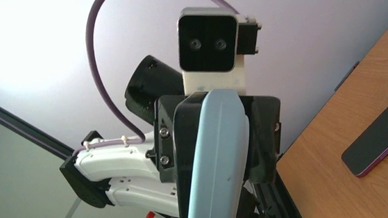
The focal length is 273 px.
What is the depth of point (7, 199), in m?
0.946
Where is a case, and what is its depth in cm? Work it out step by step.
Pixel: (213, 179)
Edge pixels: (190, 193), (238, 199)
Span in pixels = √((238 − 190)² + (199 − 193)²) = 48 px
Real span ≈ 1.4 cm
Distance = focal length × real span ÷ span in pixels = 273 × 1.4 ÷ 48 = 8.0 cm
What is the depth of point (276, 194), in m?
0.601
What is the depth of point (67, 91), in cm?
74.0
